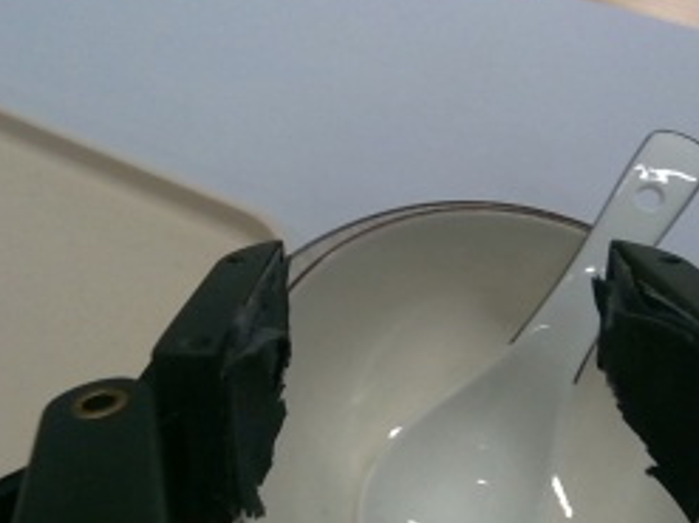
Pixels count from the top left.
### What's the depth of the bowl at (352, 337) in this frame (inches)?
6.4 inches

### What's the distance from my viewpoint to the spot at (440, 120) (inches)?
11.4 inches

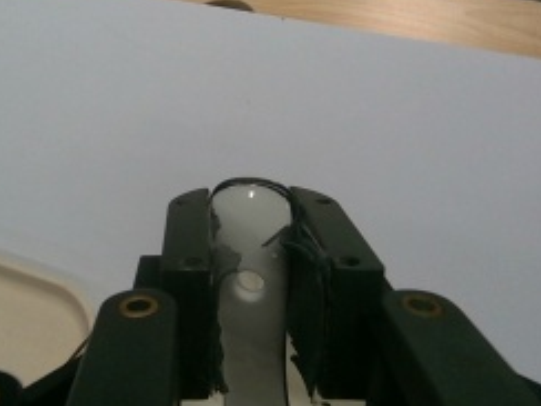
### What's the depth of the spoon handle at (251, 302) in this frame (inches)?
3.8 inches

### What's the distance from my viewpoint to the spot at (340, 103) (inches)?
12.1 inches

